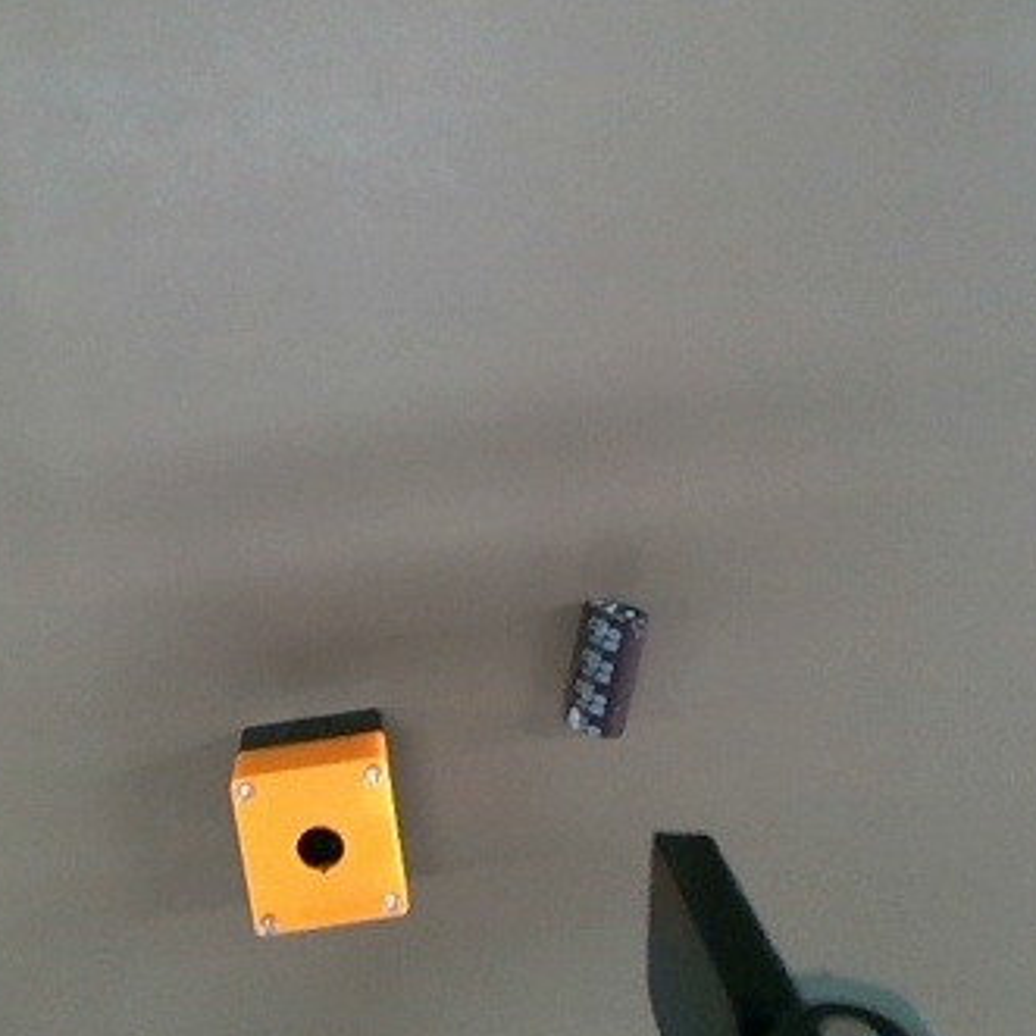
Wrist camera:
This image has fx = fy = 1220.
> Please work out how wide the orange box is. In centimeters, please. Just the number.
7.2
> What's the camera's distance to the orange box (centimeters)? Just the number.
55.0
